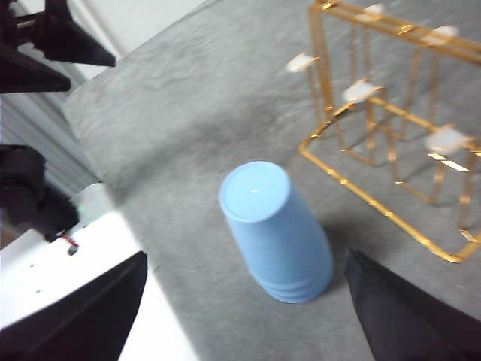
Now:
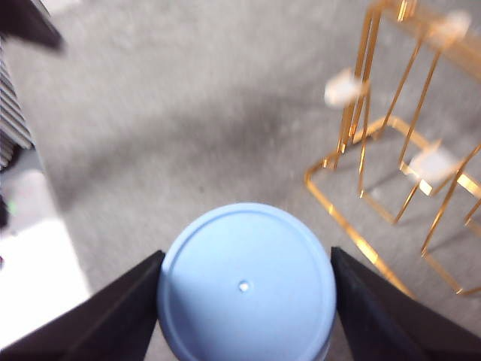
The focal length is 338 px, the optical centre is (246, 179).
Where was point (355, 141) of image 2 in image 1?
[335, 113]
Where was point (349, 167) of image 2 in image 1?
[335, 133]
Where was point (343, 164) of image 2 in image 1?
[329, 132]
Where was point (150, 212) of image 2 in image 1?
[184, 193]
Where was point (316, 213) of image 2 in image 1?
[311, 170]
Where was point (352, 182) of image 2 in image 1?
[337, 144]
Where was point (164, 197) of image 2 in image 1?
[194, 181]
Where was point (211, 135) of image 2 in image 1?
[225, 133]
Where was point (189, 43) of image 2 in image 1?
[202, 75]
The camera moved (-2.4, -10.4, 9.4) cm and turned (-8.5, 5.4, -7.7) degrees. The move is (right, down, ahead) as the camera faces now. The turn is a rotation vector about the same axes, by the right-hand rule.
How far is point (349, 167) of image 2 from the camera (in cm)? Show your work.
In image 1: (335, 133)
Lens distortion: small
Without the rotation = (335, 133) rotated by (8.5, -5.4, 7.7) degrees = (313, 93)
Parallax in y = 93 − 167 = -74 px
Pixels from centre = 93 − 179 = -86 px
Depth = (focal length × move down − pixels from centre × move ahead) ÷ parallax = (338 × (-10.4) − (-86) × 9.4) ÷ (-74) = (-3515.2 − (-808.4)) ÷ (-74) = -2706.8 ÷ (-74) = 36.6 cm
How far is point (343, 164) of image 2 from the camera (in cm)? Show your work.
In image 1: (329, 132)
Lens distortion: small
Without the rotation = (329, 132) rotated by (8.5, -5.4, 7.7) degrees = (307, 91)
Parallax in y = 91 − 164 = -73 px
Pixels from centre = 91 − 179 = -88 px
Depth = (focal length × move down − pixels from centre × move ahead) ÷ parallax = (338 × (-10.4) − (-88) × 9.4) ÷ (-73) = (-3515.2 − (-827.2)) ÷ (-73) = -2688 ÷ (-73) = 36.8 cm
